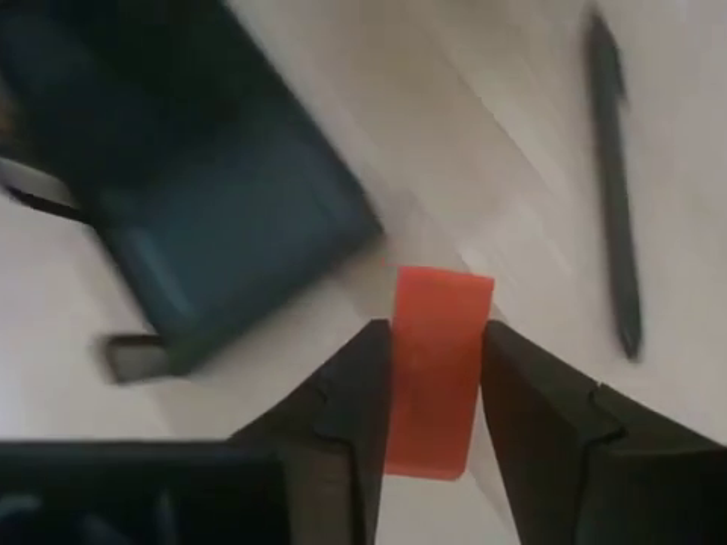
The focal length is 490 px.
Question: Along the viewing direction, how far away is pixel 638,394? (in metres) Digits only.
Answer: 0.185

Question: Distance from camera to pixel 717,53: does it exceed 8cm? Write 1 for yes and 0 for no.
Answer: 1

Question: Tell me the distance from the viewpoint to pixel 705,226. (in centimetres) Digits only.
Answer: 18.9

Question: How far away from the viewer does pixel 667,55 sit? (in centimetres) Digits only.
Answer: 20.0

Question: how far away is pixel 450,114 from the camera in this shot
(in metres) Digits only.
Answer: 0.209

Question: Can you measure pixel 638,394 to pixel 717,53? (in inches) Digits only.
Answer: 5.8

